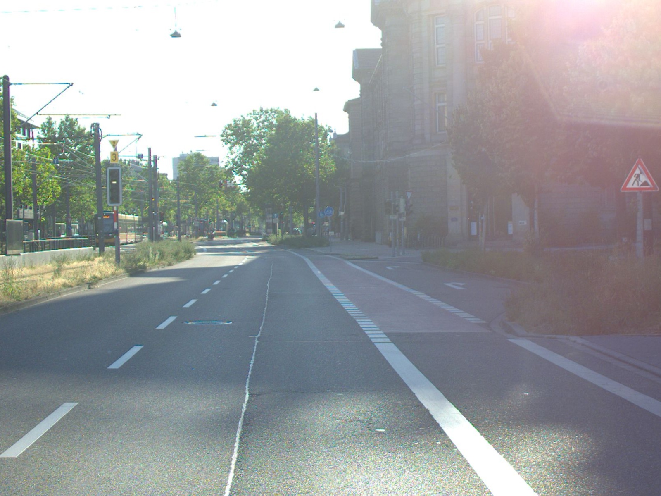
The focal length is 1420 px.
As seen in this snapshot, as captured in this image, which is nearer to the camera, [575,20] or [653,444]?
[653,444]

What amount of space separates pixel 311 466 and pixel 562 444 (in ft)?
6.63

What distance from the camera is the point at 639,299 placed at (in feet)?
70.1

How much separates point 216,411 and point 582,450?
3.31 meters

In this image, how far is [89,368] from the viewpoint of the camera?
49.9ft

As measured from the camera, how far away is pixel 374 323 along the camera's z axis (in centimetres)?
2222

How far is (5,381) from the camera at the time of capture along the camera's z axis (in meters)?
13.9

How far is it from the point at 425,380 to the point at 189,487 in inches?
236

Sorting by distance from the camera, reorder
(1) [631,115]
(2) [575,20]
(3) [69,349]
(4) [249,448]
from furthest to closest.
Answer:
(2) [575,20] > (1) [631,115] > (3) [69,349] > (4) [249,448]

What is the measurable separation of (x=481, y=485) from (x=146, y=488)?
198 cm

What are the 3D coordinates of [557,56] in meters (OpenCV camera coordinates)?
(8.44, -7.06, 52.55)

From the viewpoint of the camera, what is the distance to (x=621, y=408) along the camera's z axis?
12.0 m

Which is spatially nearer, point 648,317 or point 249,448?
point 249,448

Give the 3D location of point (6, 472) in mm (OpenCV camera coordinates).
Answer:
(-2027, 1393, 8882)

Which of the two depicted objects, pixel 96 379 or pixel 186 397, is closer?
pixel 186 397

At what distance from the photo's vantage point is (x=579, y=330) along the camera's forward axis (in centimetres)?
1962

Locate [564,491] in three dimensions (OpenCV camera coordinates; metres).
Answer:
(1.36, 1.41, 8.26)

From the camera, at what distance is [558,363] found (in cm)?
1580

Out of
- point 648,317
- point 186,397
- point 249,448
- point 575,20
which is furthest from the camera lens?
point 575,20

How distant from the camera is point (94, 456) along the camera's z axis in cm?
939

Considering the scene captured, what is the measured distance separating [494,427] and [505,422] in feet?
1.04

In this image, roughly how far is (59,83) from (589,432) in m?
43.7

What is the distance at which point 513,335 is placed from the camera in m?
19.7
